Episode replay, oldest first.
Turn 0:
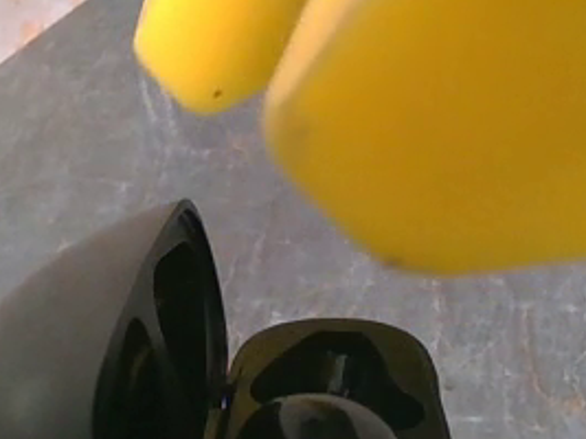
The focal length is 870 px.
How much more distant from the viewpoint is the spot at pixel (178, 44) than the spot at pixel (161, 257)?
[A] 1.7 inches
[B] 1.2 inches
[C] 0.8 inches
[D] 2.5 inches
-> A
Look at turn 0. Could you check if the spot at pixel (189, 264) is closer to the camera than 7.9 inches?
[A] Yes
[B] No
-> A
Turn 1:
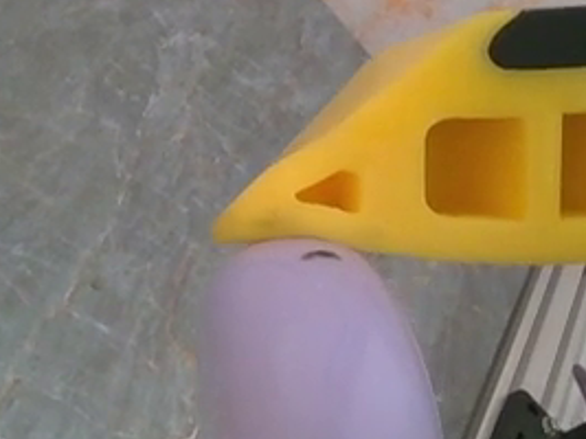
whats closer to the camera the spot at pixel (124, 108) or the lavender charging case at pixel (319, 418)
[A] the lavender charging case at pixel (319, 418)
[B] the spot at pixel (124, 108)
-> A
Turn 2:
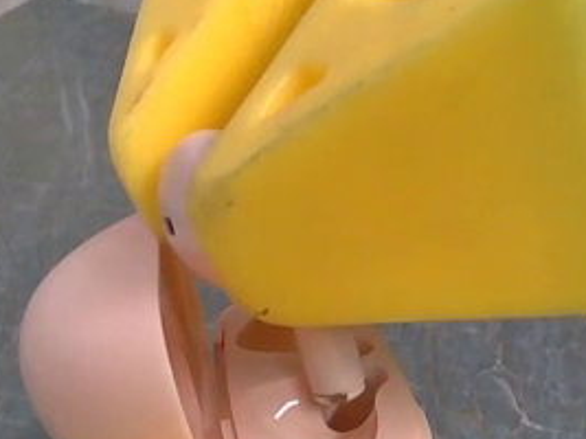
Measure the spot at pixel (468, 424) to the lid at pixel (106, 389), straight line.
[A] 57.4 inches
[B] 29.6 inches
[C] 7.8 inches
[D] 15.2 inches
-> D
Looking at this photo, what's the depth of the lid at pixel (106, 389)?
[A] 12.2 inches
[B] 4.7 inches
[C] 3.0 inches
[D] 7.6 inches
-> C
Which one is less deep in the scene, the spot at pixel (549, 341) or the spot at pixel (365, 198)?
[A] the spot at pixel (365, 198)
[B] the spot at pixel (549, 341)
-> A
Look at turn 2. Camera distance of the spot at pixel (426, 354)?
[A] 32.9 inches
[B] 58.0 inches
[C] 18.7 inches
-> C
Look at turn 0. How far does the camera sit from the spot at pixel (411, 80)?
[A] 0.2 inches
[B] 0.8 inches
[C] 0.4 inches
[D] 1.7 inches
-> D
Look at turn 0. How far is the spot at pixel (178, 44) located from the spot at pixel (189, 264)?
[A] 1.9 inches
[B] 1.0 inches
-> A
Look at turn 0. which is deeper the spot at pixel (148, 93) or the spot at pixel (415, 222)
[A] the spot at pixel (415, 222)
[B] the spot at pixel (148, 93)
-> B
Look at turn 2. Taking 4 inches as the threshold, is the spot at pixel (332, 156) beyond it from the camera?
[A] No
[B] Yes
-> A
